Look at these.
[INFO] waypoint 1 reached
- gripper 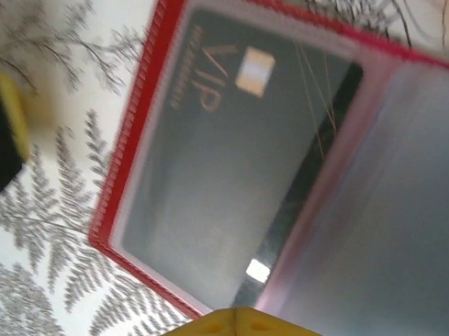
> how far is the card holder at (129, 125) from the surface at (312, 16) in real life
72 mm
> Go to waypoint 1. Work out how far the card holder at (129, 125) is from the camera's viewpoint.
133 mm
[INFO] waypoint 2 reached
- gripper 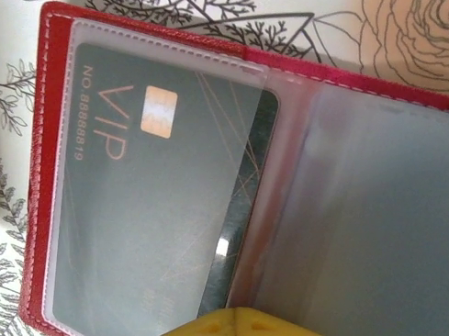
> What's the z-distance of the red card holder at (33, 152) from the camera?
109 mm
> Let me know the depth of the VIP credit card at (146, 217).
96 mm
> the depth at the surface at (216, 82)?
82 mm
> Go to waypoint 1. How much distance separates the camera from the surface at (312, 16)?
101 mm
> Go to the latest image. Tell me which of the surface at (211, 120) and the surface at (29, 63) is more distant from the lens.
the surface at (29, 63)
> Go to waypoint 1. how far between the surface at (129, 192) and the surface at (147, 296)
42 mm
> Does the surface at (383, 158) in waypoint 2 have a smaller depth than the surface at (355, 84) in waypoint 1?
yes
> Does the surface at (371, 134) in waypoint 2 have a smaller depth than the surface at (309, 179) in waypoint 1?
yes
